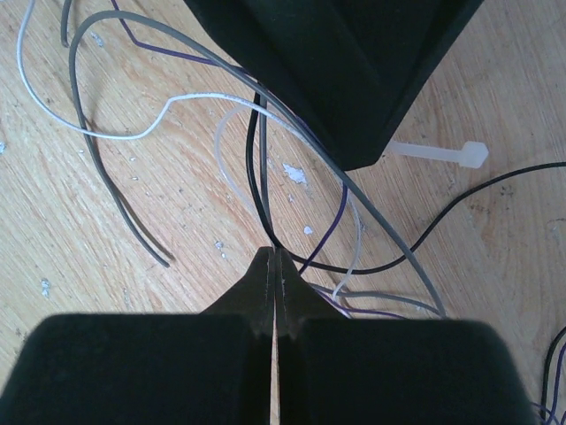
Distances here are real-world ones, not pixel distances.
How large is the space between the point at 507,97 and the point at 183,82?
0.606ft

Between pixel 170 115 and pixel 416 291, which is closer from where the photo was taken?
pixel 170 115

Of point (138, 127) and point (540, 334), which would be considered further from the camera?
point (540, 334)

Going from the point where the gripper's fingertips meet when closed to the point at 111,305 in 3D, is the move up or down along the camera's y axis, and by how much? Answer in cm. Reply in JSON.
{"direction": "down", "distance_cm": 4.0}

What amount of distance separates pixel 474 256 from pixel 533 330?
0.075 meters

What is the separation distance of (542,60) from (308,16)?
0.188 m

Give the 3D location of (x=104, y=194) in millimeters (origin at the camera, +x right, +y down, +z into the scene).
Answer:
(-105, -12, 202)

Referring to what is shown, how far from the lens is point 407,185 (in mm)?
209

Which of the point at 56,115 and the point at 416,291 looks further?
the point at 416,291

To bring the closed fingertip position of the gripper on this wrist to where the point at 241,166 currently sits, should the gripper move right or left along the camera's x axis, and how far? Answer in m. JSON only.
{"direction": "left", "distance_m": 0.019}

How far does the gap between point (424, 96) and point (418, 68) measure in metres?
0.125

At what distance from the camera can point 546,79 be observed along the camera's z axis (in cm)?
19.8

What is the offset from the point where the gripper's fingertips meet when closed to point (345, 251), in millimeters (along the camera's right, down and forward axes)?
(43, 5, 69)

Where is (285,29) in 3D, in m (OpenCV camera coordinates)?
(0.000, -0.044, 0.082)

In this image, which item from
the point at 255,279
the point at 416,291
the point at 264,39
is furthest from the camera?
the point at 416,291

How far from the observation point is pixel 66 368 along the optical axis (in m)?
0.030

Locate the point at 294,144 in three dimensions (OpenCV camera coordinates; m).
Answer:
(0.006, -0.040, 0.200)

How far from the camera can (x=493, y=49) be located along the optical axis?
192 mm

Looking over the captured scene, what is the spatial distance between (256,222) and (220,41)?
0.140 m

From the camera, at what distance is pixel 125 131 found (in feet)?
0.635

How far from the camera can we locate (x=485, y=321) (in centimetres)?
23.5

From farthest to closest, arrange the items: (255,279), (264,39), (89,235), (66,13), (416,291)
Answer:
(416,291), (89,235), (66,13), (255,279), (264,39)

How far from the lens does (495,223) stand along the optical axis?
0.218m

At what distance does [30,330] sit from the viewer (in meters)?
0.032

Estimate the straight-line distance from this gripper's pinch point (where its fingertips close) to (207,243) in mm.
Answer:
76

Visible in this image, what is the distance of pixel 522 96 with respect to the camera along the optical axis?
0.654ft

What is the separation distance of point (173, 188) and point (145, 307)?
0.264 ft
